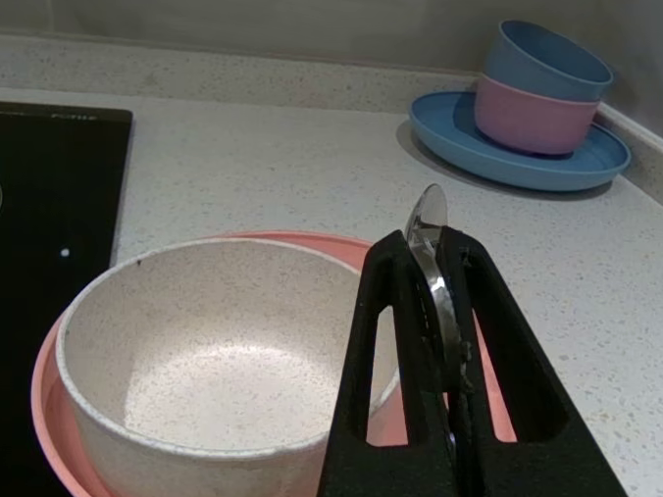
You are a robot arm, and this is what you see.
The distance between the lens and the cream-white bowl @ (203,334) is 0.280 m.
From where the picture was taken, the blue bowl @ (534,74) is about 0.562 m away.
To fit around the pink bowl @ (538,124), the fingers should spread 0.053 m.
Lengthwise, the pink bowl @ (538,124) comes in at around 0.108 m.
